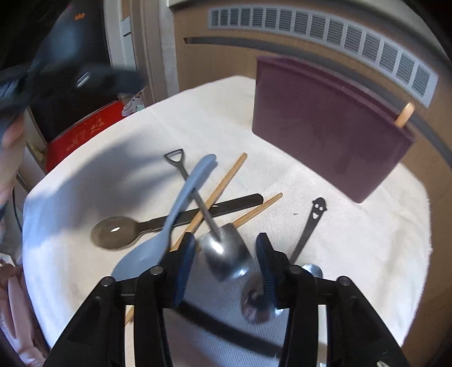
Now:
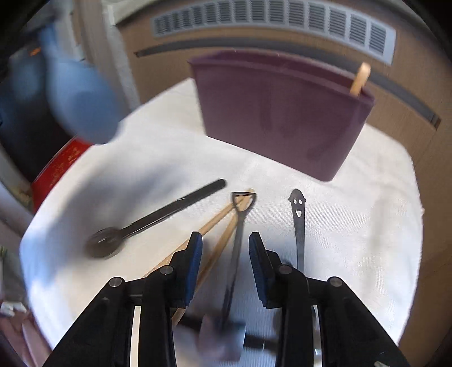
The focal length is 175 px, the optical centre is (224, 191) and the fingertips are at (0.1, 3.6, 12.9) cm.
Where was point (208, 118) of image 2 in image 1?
[259, 116]
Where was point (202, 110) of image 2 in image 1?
[256, 108]
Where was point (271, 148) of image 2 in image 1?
[315, 159]
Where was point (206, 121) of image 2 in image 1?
[256, 120]
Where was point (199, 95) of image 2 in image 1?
[257, 93]
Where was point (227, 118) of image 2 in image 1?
[280, 122]
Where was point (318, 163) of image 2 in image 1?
[353, 184]
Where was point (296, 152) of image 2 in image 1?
[335, 168]
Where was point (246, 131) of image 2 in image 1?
[295, 139]
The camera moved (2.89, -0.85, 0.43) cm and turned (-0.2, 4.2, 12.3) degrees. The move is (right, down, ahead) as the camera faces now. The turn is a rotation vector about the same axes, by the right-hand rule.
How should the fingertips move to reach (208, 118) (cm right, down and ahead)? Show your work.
Same point in image 1: (259, 116)
Lens distortion: too large to triangulate
Depth by eye ≈ 18.9 cm
Right of the camera ≈ -1.9 cm
Down from the camera ≈ -8.5 cm
Offset = (right, down, depth) − fingertips = (-1.9, -8.5, 18.9) − (0.1, 3.6, 12.9) = (-2.0, -12.1, 6.0) cm
Would closing now pinch that exact spot? no
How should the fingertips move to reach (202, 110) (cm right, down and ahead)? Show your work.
Same point in image 1: (256, 108)
Lens distortion: too large to triangulate
Depth by eye ≈ 18.5 cm
Right of the camera ≈ -2.6 cm
Down from the camera ≈ -9.4 cm
Offset = (right, down, depth) − fingertips = (-2.6, -9.4, 18.5) − (0.1, 3.6, 12.9) = (-2.7, -13.0, 5.6) cm
Would closing now pinch that exact spot? no
